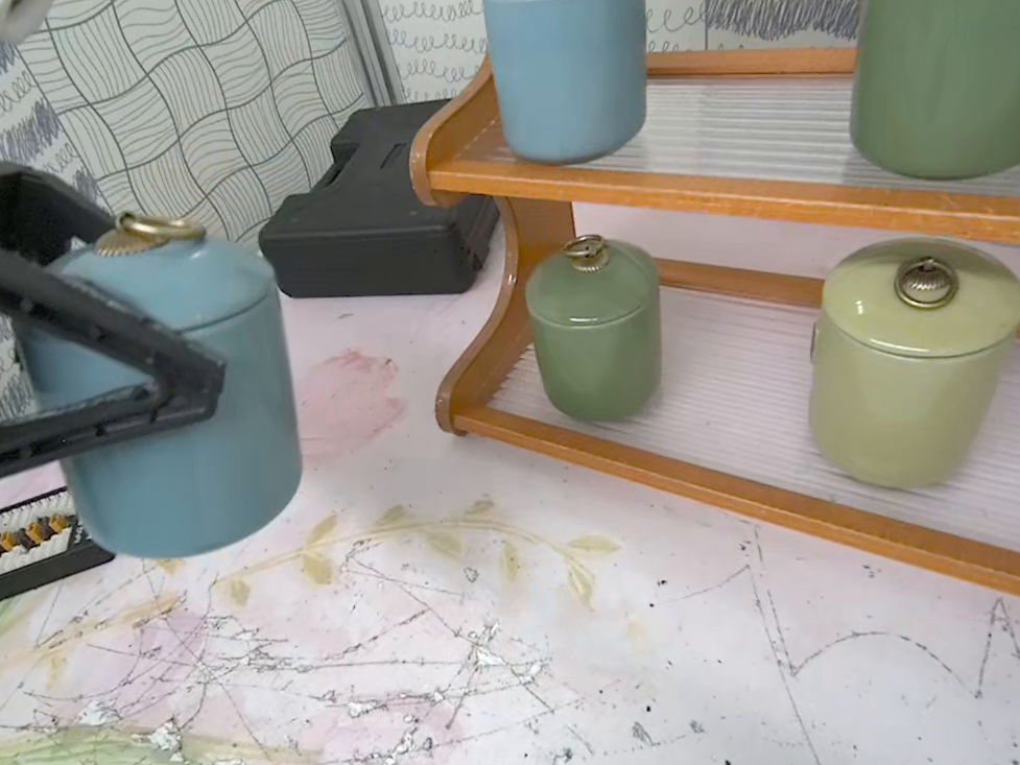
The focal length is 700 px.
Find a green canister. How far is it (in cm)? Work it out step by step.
Position in the image: (593, 286)
Opposite edges: (533, 328), (658, 326)
Span in pixels = √((658 - 533)² + (328 - 326)²) = 125 px
Physical span ≈ 6.8 cm
Depth = focal length · physical span / span in pixels = 700 · 6.8 / 125 = 38.1 cm
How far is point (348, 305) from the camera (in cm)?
60.8
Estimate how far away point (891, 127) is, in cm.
27.6
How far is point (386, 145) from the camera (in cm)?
65.3
